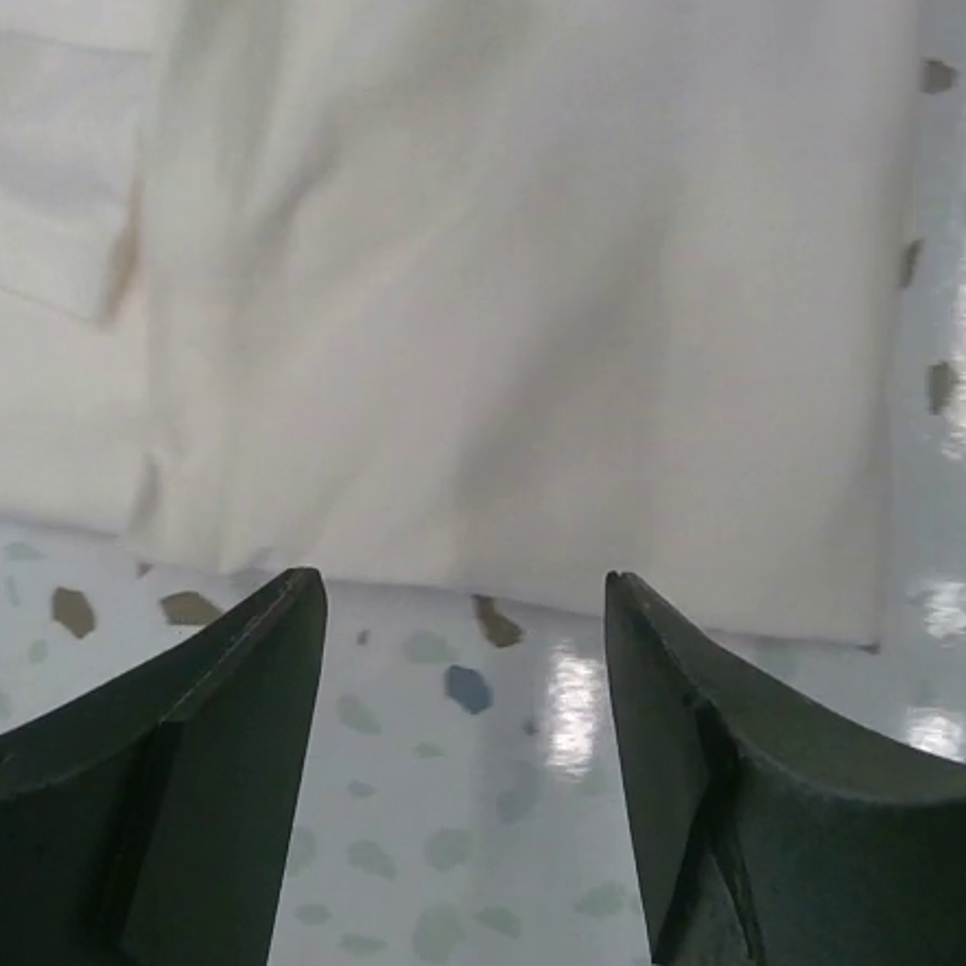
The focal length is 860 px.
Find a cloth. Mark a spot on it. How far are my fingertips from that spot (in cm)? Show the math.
Where the fingertips would meet: pixel (463, 589), depth ≈ 14.8 cm
Cloth: pixel (503, 189), depth ≈ 24.0 cm
Ahead = object depth - fingertip depth = 24.0 - 14.8 = 9.2 cm
Right of the fingertips ≈ 0.6 cm
Down from the fingertips ≈ -9.7 cm
Total distance = sqrt(ahead^2 + right^2 + down^2) = sqrt(9.2^2 + 0.6^2 + (-9.7)^2) = 13.4 cm
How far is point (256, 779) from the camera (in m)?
0.11
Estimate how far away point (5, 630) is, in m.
0.28
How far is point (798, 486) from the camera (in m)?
0.23
